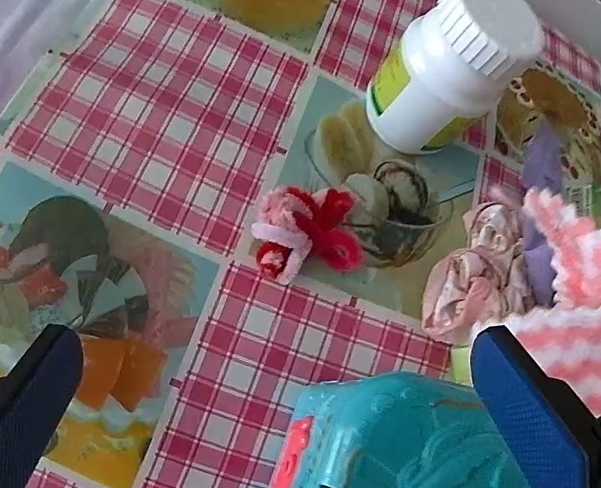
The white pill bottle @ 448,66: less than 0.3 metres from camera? yes
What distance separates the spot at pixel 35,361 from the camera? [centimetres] 8.6
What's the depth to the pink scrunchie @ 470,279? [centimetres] 21.4
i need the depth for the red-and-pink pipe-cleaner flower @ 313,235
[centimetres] 20.4
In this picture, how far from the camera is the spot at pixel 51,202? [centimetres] 18.5
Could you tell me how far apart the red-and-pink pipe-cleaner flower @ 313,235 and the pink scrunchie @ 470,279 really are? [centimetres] 8.1
